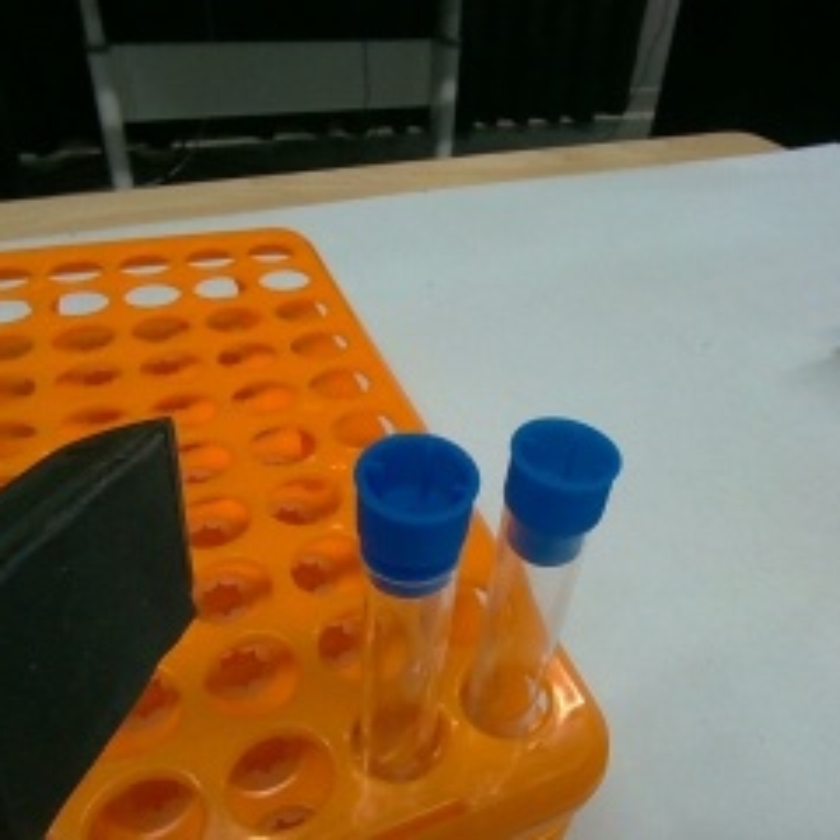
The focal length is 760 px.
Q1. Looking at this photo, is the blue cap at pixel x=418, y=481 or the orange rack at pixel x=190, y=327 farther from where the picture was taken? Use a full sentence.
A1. When the blue cap at pixel x=418, y=481 and the orange rack at pixel x=190, y=327 are compared by camera distance, the farther is the orange rack.

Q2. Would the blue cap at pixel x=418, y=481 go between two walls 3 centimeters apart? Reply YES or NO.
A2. YES.

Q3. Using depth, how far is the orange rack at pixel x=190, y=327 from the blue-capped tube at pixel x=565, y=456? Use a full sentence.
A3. The segment joining the orange rack at pixel x=190, y=327 and the blue-capped tube at pixel x=565, y=456 has a length of 17 centimeters.

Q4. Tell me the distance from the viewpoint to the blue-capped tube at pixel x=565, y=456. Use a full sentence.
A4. In this image, the depth of the blue-capped tube at pixel x=565, y=456 is roughly 12 centimeters.

